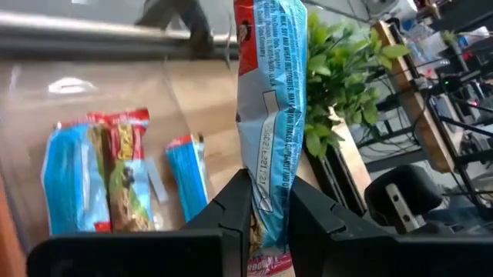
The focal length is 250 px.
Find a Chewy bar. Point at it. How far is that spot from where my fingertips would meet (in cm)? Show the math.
Where the fingertips would meet: pixel (271, 184), depth ≈ 11.0 cm
Chewy bar: pixel (271, 20), depth ≈ 8.8 cm
Ahead = object depth − fingertip depth = 8.8 − 11.0 = -2.2 cm
Right of the fingertips ≈ -0.2 cm
Down from the fingertips ≈ -6.2 cm
Straight-line distance = √(ahead² + right² + down²) = √((-2.2)² + (-0.2)² + (-6.2)²) = 6.6 cm
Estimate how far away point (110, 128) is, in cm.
19.8
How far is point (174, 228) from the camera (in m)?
0.225
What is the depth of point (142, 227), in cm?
19.6
